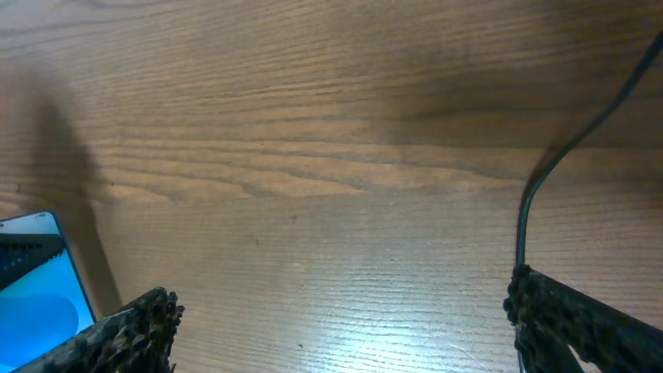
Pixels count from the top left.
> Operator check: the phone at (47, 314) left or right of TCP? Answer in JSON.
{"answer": "left"}
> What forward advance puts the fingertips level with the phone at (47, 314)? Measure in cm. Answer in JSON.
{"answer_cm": 13.2}
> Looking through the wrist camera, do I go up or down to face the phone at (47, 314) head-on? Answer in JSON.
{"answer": "down"}
